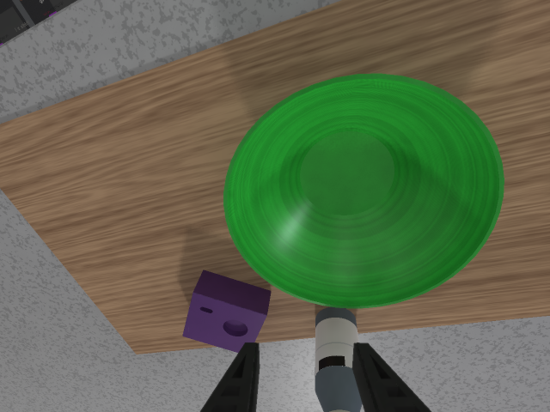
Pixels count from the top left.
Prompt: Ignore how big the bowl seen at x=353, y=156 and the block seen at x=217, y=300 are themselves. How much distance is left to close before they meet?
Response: 7.8cm

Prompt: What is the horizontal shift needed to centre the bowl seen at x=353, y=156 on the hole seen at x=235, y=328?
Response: 20.0cm

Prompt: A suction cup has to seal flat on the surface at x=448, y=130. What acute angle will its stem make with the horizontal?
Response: 34°

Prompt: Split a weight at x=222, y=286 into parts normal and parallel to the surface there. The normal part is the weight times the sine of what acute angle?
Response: 0°

